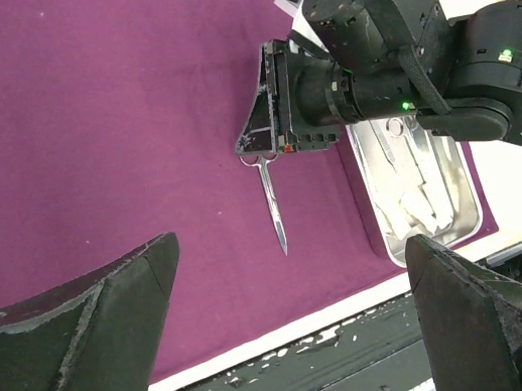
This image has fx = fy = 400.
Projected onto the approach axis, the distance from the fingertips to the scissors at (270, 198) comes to 21cm.
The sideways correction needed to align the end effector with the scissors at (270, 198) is 3cm to the left.
